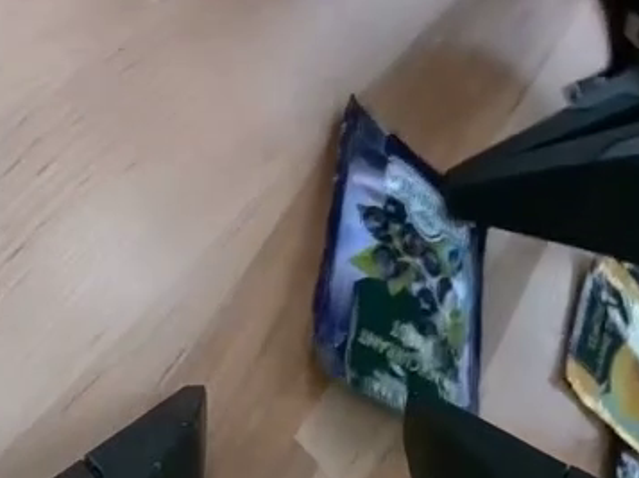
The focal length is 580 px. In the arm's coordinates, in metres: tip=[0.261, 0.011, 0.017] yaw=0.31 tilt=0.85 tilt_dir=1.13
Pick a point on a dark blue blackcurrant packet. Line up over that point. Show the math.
Dark blue blackcurrant packet: pixel (401, 262)
Going straight down, the gripper lands at: (258, 423)
Error right in the image ~ 0.040 m
Error up in the image ~ 0.042 m
Image right, in the arm's axes = (cos(yaw), sin(yaw)) = (cos(0.31), sin(0.31)) = (0.952, 0.305)
Image up, in the arm's axes = (-sin(yaw), cos(yaw)) = (-0.305, 0.952)
Move = error right * image right + error up * image up = 0.040 * (0.952, 0.305) + 0.042 * (-0.305, 0.952) = (0.025, 0.052) m
New position = tip + move = (0.261, 0.011) + (0.025, 0.052) = (0.286, 0.063) m
Distance to move = sqrt(0.025**2 + 0.052**2) = 0.058 m
Lined up before the move (within 0.02 m)? 0.058 >= 0.02, so no
